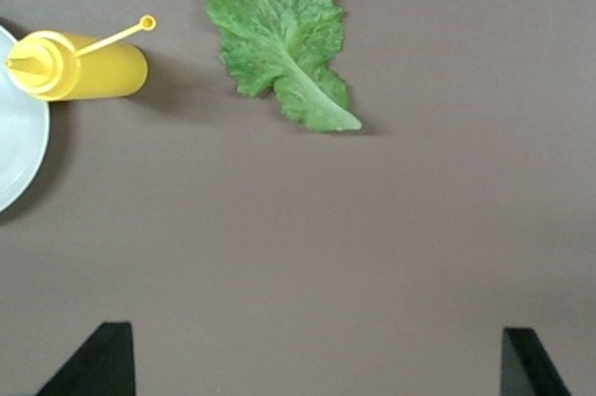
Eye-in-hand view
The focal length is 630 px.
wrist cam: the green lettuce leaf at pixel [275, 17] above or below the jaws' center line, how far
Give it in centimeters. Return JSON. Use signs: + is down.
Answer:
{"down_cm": -9.8}
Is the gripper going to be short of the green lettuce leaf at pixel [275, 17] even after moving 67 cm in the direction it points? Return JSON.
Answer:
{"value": false}
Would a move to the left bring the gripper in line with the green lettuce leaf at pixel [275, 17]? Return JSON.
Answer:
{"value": true}
